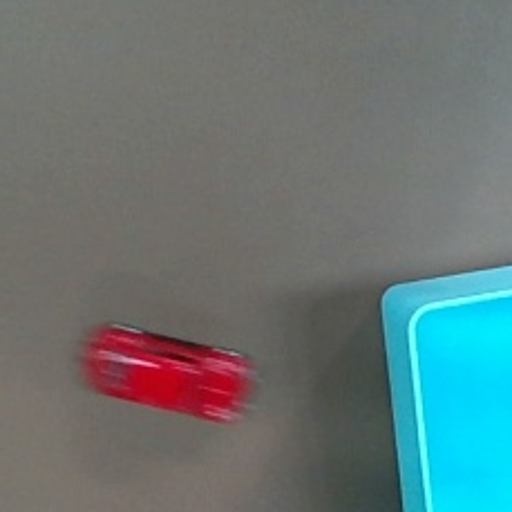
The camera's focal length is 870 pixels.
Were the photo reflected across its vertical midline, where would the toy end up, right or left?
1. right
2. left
1.
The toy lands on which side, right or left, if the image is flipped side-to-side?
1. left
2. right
2.
